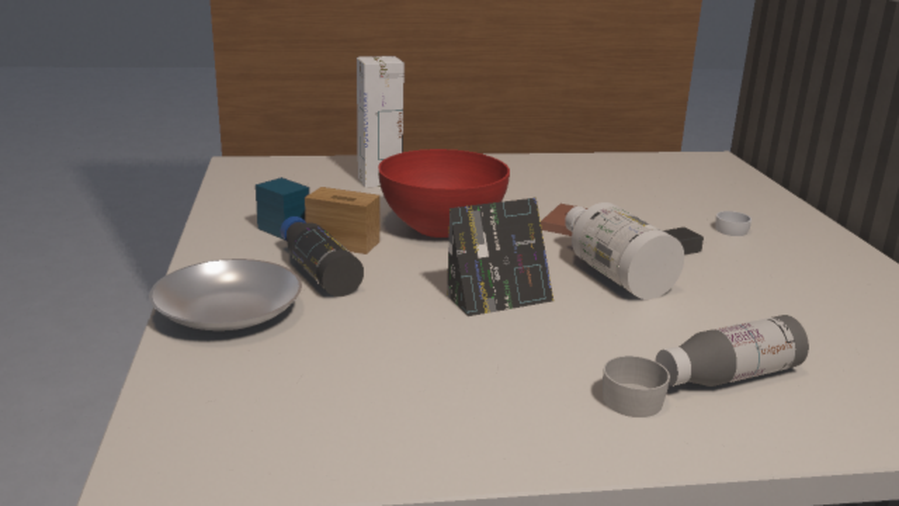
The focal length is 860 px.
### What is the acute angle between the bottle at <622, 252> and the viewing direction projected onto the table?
Around 26 degrees

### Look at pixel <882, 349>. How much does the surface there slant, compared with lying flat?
Around 0 degrees

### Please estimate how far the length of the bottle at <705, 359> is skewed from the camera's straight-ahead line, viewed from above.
Around 66 degrees

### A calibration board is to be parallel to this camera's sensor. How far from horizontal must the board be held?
Around 67 degrees

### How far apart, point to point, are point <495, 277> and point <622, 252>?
Around 13.0 centimeters

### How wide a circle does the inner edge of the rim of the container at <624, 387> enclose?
Around 4.9 centimeters

